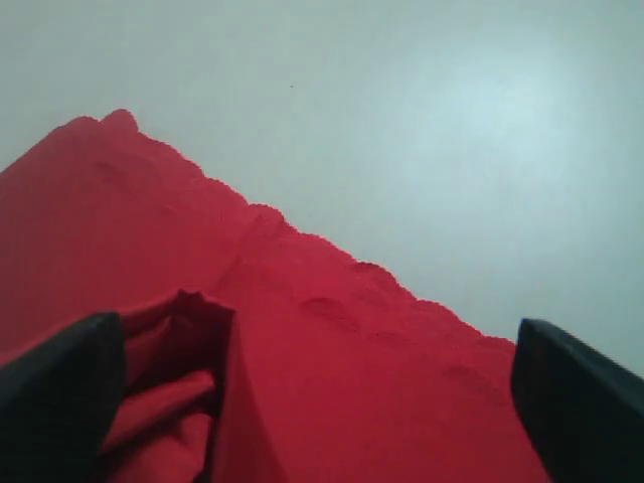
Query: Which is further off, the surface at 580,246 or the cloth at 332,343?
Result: the surface at 580,246
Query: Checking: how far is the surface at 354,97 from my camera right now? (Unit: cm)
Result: 33.2 centimeters
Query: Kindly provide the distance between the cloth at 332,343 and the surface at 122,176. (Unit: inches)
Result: 5.9 inches
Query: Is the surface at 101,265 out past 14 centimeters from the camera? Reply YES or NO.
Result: YES
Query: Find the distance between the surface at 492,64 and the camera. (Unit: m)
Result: 0.359 meters
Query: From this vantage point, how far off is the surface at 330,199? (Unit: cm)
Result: 28.4 centimeters
